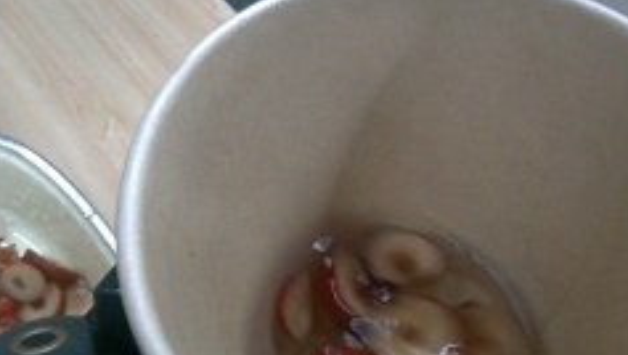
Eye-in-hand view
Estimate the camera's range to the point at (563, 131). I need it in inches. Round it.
4 in
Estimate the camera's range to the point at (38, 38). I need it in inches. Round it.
17 in
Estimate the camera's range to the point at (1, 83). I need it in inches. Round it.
15 in
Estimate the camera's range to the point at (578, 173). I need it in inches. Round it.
4 in
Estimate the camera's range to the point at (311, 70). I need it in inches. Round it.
4 in
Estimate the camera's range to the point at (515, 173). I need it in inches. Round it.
5 in
